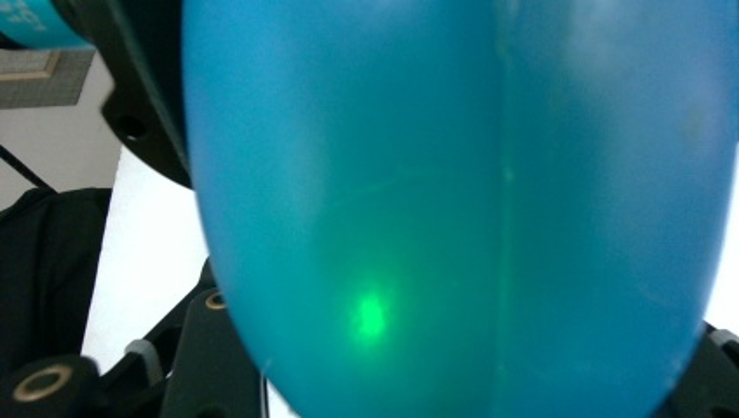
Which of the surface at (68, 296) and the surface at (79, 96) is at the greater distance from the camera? the surface at (79, 96)
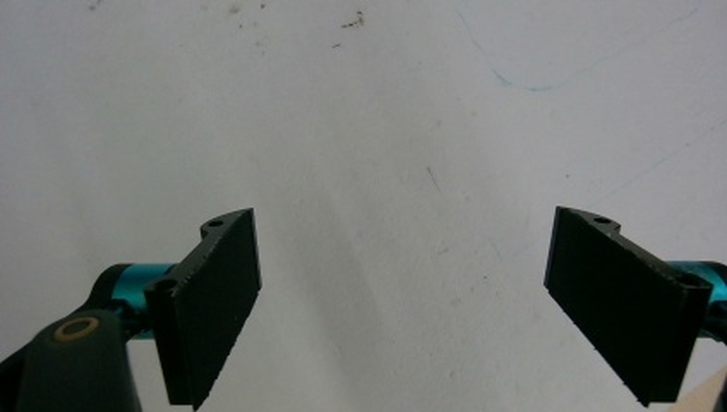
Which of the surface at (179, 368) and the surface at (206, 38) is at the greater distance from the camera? the surface at (206, 38)
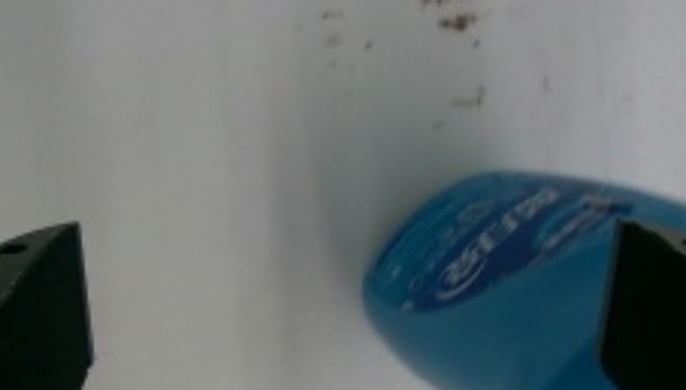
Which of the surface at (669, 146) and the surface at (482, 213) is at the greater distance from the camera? the surface at (669, 146)
